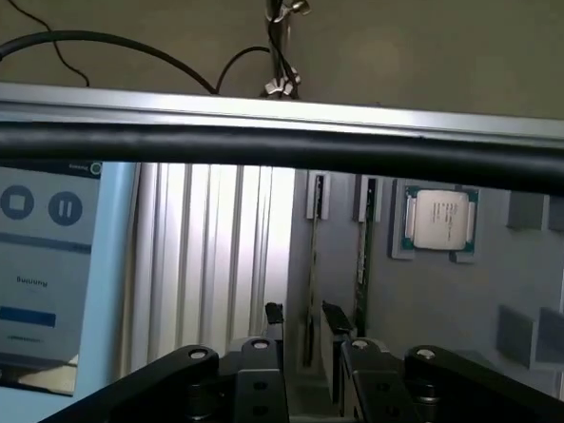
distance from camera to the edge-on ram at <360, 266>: 27.8cm
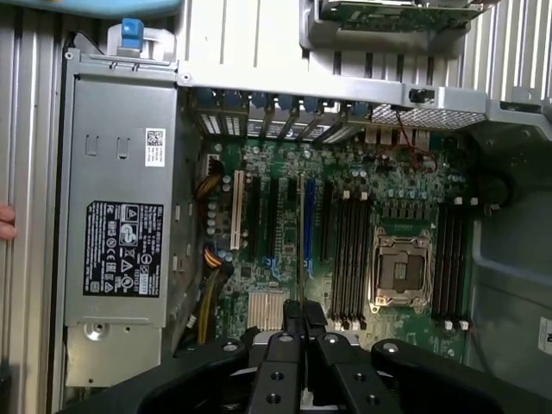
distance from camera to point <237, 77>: 22.8cm
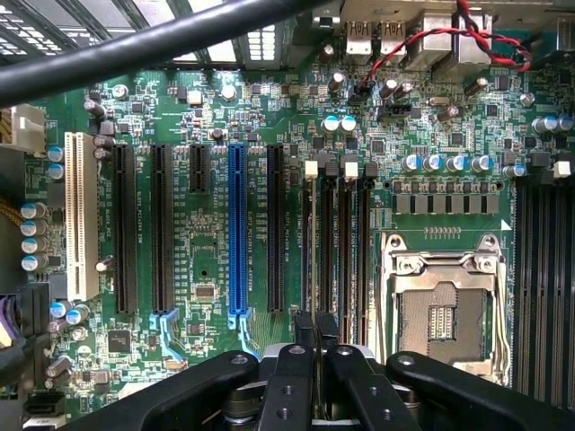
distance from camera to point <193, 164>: 18.8cm
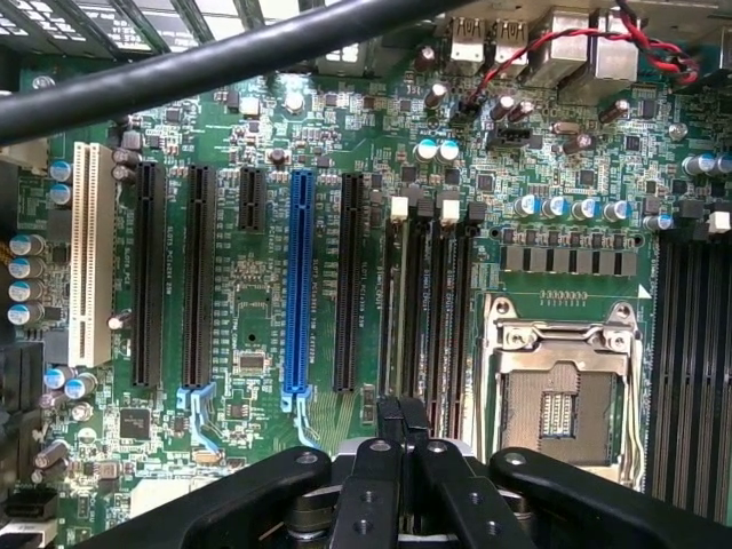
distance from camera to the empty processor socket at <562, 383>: 19.8cm
